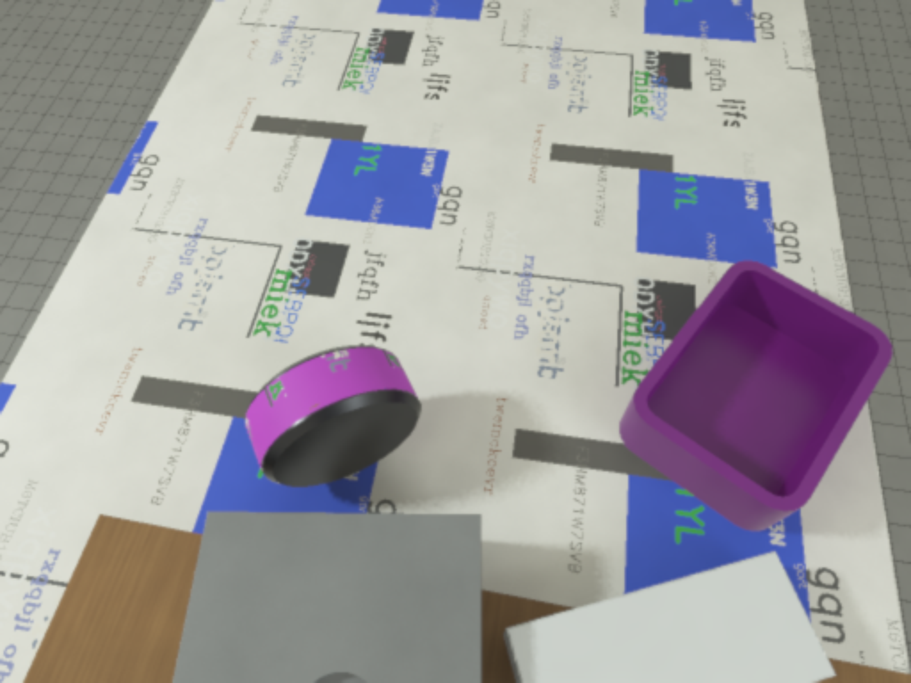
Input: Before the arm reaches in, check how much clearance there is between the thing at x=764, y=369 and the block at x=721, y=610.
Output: 18 millimetres
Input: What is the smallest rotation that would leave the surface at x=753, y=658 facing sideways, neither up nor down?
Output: 90 degrees
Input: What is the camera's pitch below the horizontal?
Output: 61 degrees
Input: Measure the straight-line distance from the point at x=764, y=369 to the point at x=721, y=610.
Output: 154 millimetres
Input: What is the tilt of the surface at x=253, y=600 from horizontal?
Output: 0 degrees
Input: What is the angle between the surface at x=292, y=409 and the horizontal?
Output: 22 degrees
